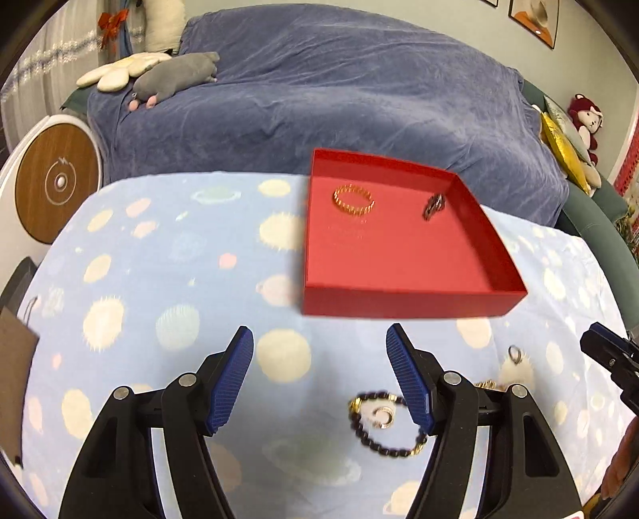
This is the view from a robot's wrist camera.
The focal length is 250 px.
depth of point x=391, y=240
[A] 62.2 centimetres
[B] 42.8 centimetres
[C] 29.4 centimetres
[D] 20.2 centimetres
[C] 29.4 centimetres
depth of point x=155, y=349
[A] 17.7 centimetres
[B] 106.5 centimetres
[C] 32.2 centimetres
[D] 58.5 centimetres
[A] 17.7 centimetres
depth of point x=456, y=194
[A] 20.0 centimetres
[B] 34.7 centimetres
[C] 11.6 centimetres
[B] 34.7 centimetres
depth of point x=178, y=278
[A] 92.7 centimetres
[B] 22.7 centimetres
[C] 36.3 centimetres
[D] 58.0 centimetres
[B] 22.7 centimetres
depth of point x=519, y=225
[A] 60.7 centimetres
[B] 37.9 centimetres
[B] 37.9 centimetres
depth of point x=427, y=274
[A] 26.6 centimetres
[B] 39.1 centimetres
[A] 26.6 centimetres
